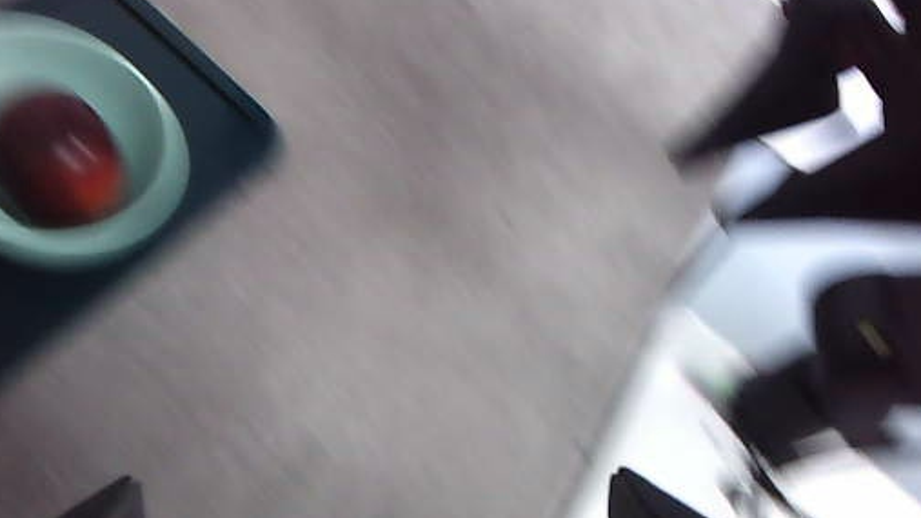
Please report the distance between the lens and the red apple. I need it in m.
0.379
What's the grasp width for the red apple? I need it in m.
0.056
